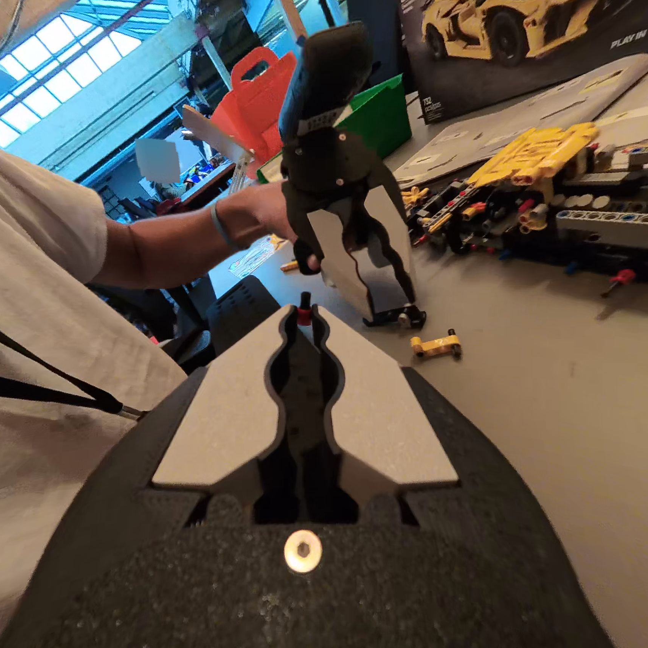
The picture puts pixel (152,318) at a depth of 107.0 cm.
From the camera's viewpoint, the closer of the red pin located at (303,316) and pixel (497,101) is the red pin located at (303,316).
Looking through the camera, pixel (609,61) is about 41.2 cm away.
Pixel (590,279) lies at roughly 21.0 cm from the camera.
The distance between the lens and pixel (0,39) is 351.6 cm.
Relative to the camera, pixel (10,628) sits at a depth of 4.0 cm.
